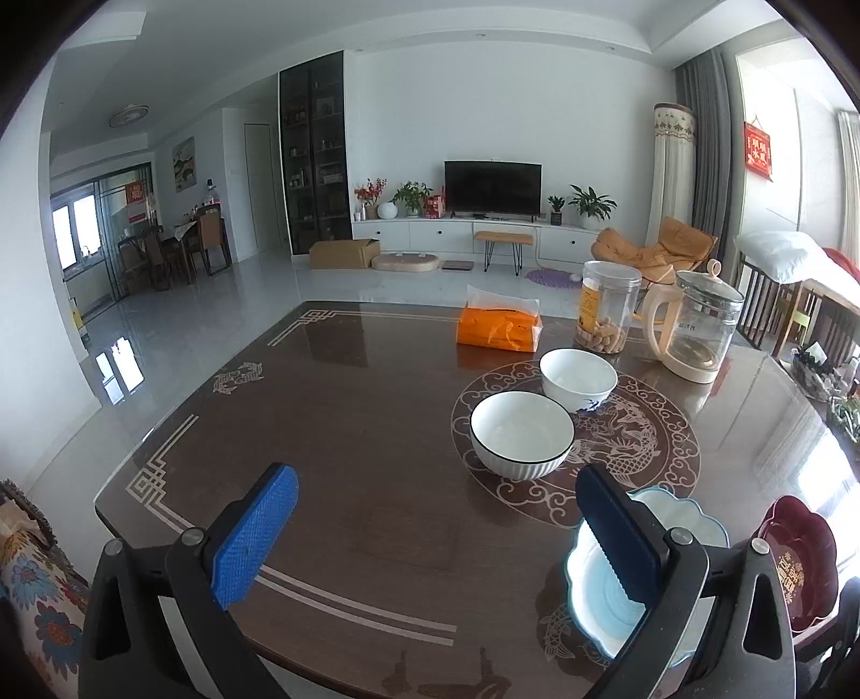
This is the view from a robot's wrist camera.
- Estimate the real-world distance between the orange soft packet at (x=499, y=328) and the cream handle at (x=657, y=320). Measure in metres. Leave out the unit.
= 0.323
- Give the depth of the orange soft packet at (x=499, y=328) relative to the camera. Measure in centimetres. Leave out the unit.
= 57.1
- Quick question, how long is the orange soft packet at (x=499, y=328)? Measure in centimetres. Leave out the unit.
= 14.6
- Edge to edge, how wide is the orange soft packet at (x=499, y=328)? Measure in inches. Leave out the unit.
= 3.8
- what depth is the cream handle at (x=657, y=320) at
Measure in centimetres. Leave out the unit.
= 53.6
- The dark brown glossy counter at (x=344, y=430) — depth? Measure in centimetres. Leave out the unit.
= 42.0
